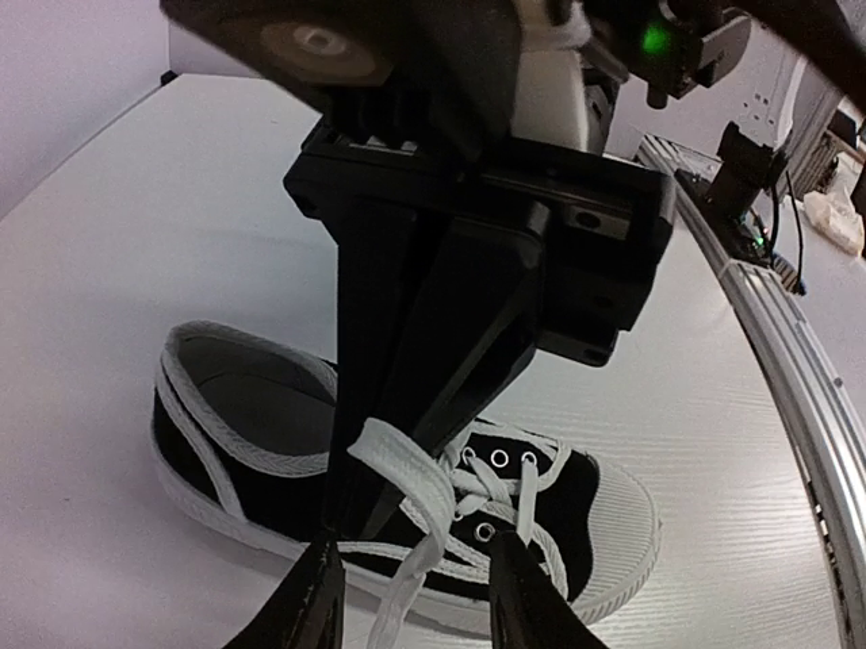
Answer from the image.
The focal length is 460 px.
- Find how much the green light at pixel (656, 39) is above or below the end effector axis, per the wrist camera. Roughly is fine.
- Up by 125 millimetres
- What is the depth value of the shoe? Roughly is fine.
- 195 millimetres
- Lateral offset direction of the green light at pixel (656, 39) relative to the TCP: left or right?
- Right
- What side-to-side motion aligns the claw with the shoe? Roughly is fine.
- Left by 78 millimetres
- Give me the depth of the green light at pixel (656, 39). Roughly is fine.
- 142 millimetres
